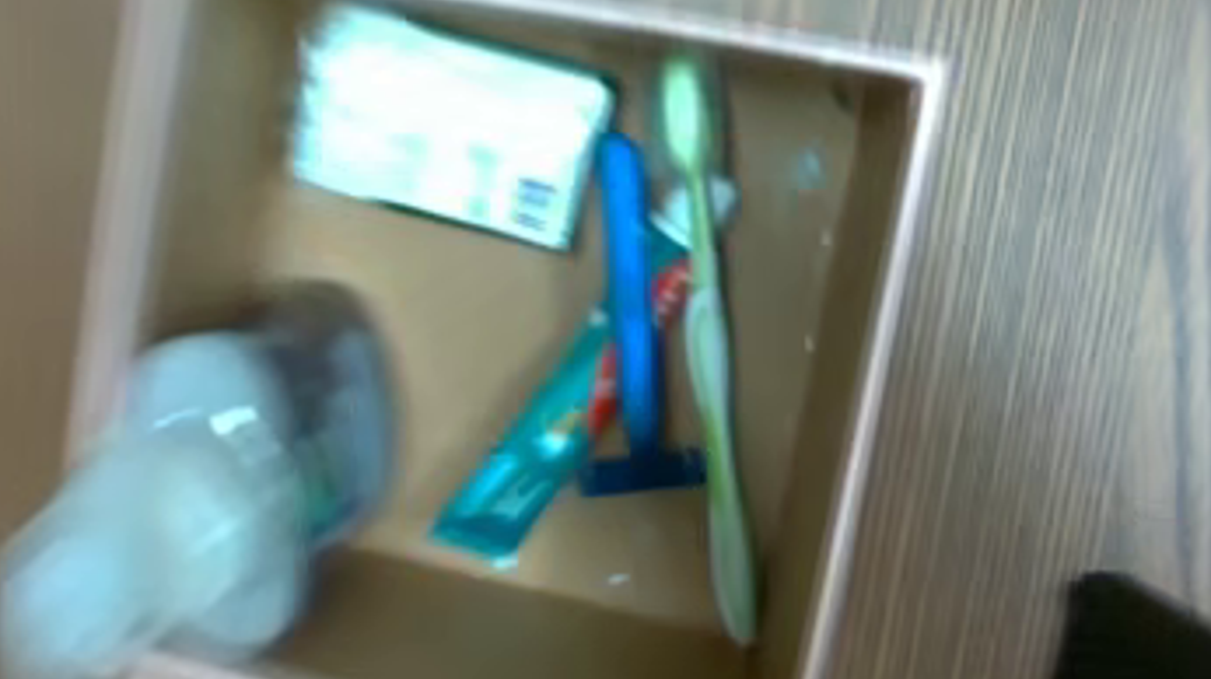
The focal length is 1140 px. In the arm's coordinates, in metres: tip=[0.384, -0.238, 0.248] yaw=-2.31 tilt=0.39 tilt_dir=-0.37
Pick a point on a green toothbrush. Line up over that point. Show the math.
Green toothbrush: pixel (684, 92)
Where the gripper would land: (646, 247)
Gap right in the picture ≈ 0.010 m
Gap up in the picture ≈ 0.046 m
Picture right, in the arm's axes = (cos(yaw), sin(yaw)) = (cos(-2.31), sin(-2.31)) = (-0.674, -0.739)
Picture up, in the arm's axes = (-sin(yaw), cos(yaw)) = (0.739, -0.674)
Move = gap right × picture right + gap up × picture up = 0.010 × (-0.674, -0.739) + 0.046 × (0.739, -0.674) = (0.027, -0.038) m
New position = tip + move = (0.384, -0.238) + (0.027, -0.038) = (0.411, -0.276) m
Distance to move = √(0.027² + (-0.038)²) = 0.047 m
Lined up before moving (within 0.02 m)? 0.047 ≥ 0.02, so no
